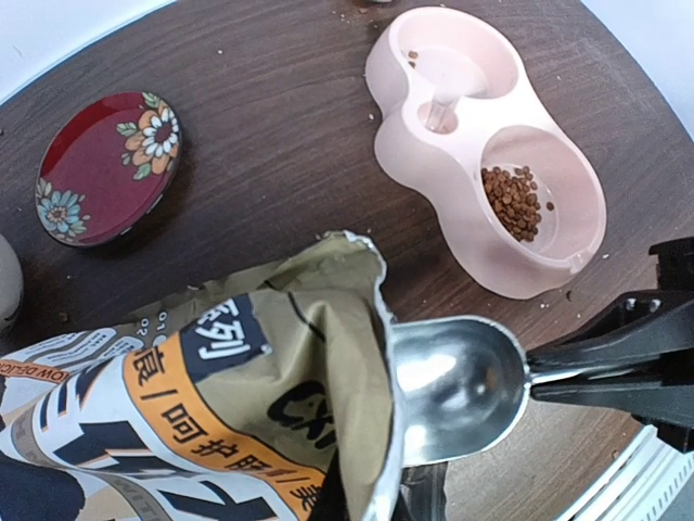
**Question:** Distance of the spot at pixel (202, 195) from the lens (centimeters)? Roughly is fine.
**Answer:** The spot at pixel (202, 195) sits about 28 centimeters away.

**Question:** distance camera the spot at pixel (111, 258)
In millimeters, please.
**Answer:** The spot at pixel (111, 258) sits about 260 millimeters away.

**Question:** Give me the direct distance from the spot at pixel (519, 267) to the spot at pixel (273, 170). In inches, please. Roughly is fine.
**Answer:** Roughly 8 inches.

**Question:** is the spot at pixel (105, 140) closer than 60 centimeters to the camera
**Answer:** yes

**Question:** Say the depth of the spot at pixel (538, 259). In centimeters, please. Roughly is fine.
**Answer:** Approximately 24 centimeters.

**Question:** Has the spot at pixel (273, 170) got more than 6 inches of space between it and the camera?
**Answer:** yes

